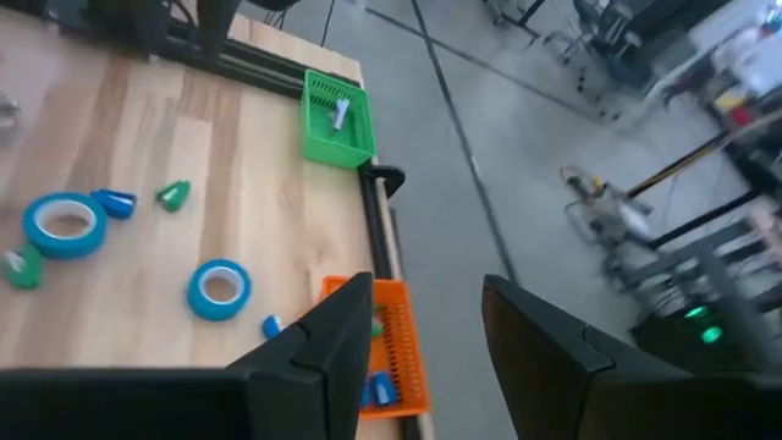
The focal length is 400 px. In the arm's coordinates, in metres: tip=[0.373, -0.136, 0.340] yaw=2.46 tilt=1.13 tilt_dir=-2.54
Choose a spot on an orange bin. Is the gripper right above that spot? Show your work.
Orange bin: pixel (395, 356)
Spot straight below the gripper: below the picture
Error right in the picture ≈ 0.192 m
Error up in the picture ≈ 0.128 m
Picture right, in the arm's axes = (cos(yaw), sin(yaw)) = (cos(2.46), sin(2.46)) = (-0.777, 0.630)
Picture up, in the arm's axes = (-sin(yaw), cos(yaw)) = (-0.630, -0.777)
Move = error right * picture right + error up * picture up = 0.192 * (-0.777, 0.630) + 0.128 * (-0.630, -0.777) = (-0.230, 0.022) m
New position = tip + move = (0.373, -0.136) + (-0.230, 0.022) = (0.143, -0.114) m
Distance to move = sqrt((-0.230)^2 + 0.022^2) = 0.231 m
Lined up (within 0.02 m)? 0.231 >= 0.02, so no
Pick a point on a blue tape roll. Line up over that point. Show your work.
Blue tape roll: pixel (55, 205)
Spot straight below the gripper: below the picture
Error right in the picture ≈ -0.187 m
Error up in the picture ≈ 0.193 m
Picture right, in the arm's axes = (cos(yaw), sin(yaw)) = (cos(2.46), sin(2.46)) = (-0.777, 0.630)
Picture up, in the arm's axes = (-sin(yaw), cos(yaw)) = (-0.630, -0.777)
Move = error right * picture right + error up * picture up = -0.187 * (-0.777, 0.630) + 0.193 * (-0.630, -0.777) = (0.024, -0.268) m
New position = tip + move = (0.373, -0.136) + (0.024, -0.268) = (0.397, -0.404) m
Distance to move = sqrt(0.024^2 + (-0.268)^2) = 0.269 m
Lined up before the move (within 0.02 m)? 0.269 >= 0.02, so no
